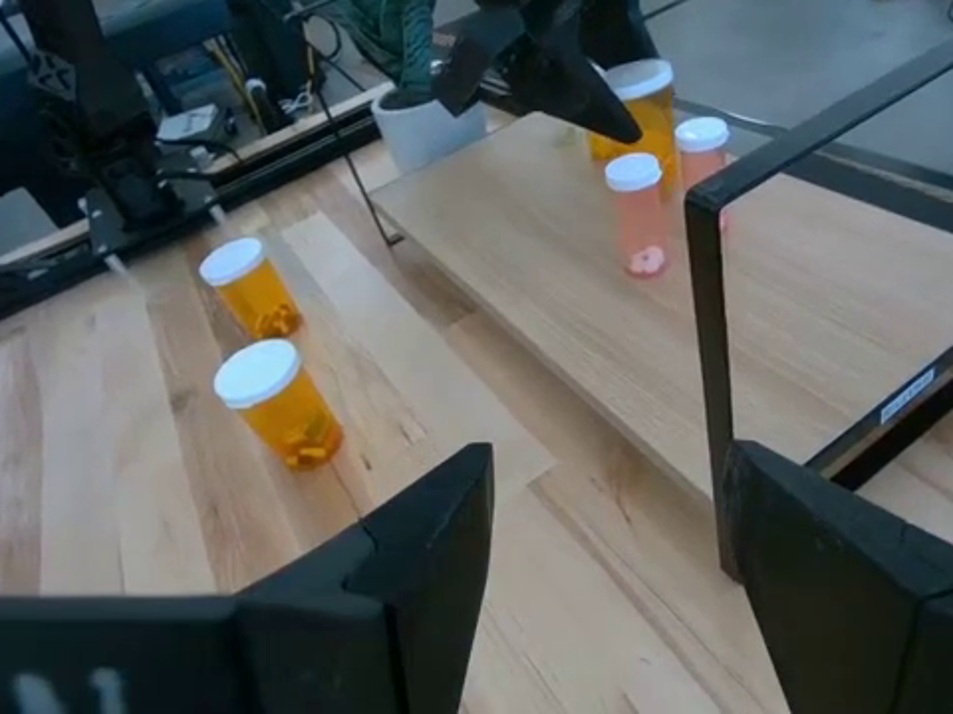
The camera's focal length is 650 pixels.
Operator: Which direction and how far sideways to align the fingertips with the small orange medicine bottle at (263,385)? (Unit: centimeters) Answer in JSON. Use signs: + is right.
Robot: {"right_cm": -15.9}
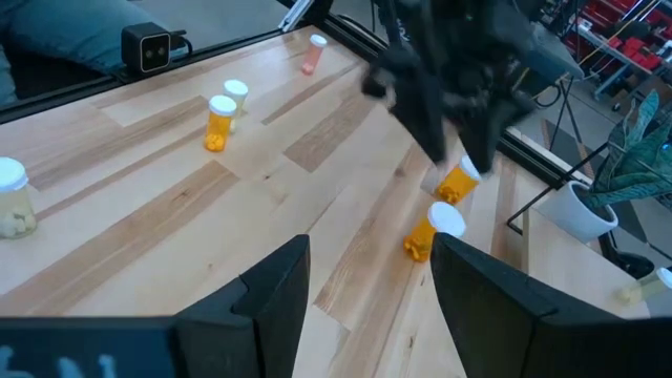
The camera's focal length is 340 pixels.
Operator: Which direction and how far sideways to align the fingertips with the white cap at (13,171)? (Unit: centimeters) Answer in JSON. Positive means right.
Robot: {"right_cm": -22.2}
